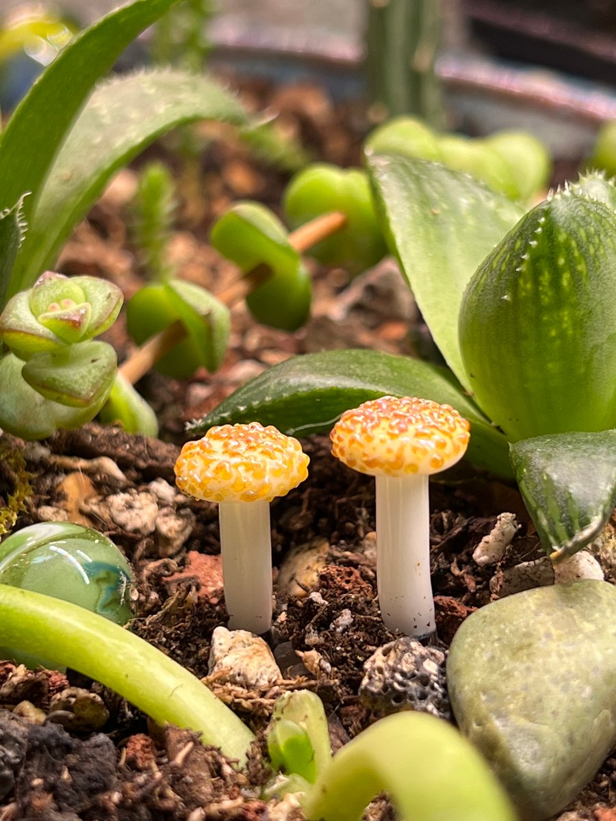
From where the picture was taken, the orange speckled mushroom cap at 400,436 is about 15.7 centimetres away.
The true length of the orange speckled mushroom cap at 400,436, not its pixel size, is 1.5 centimetres.
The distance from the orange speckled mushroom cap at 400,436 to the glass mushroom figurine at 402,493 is 1.1 centimetres.
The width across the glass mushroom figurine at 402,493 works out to 1.3 centimetres.
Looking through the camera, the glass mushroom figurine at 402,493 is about 16.5 centimetres away.
